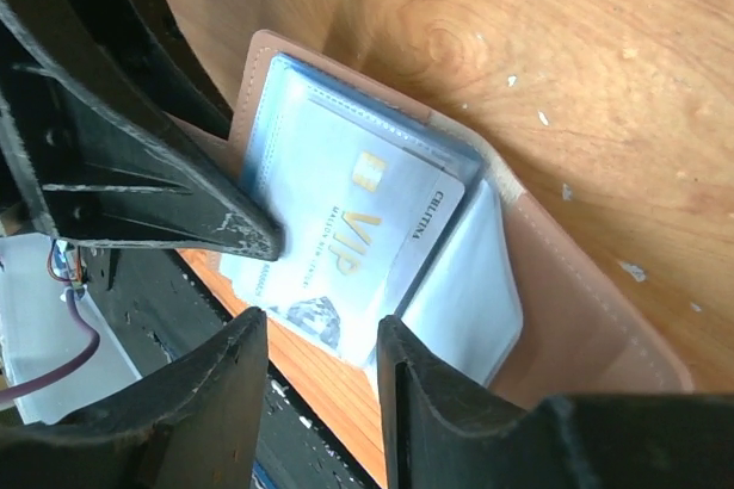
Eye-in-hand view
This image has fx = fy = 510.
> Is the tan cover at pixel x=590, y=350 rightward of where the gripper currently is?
yep
